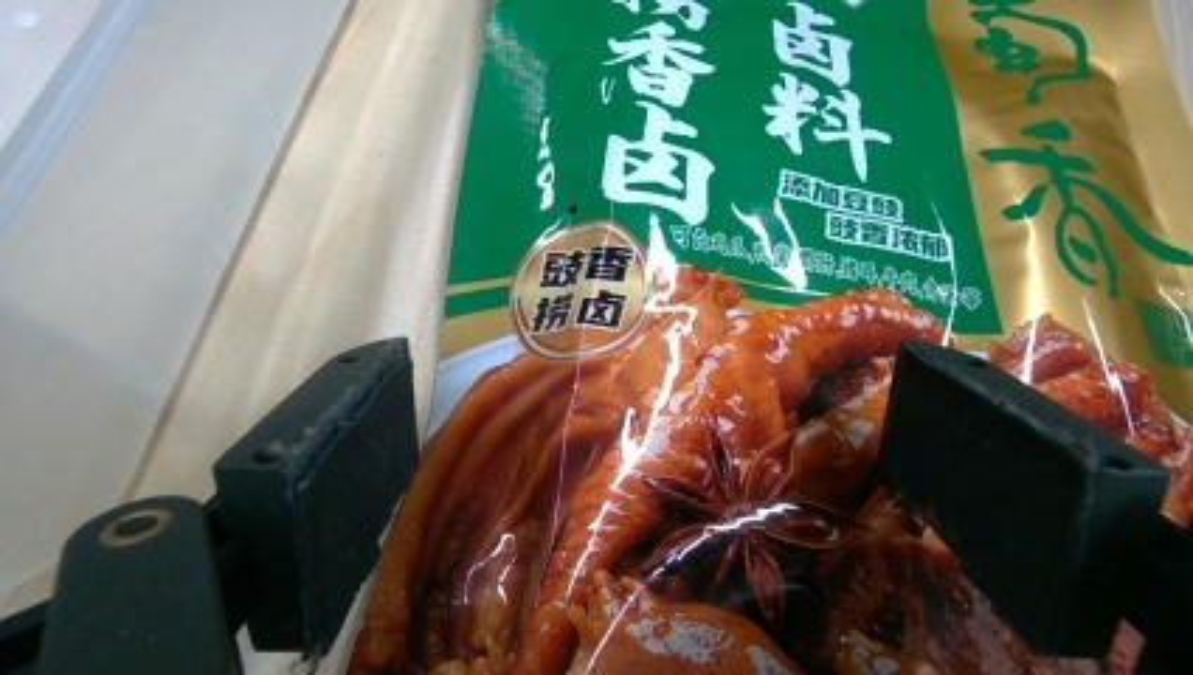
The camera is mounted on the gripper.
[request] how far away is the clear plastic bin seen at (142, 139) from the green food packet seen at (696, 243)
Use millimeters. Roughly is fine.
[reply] 114 mm
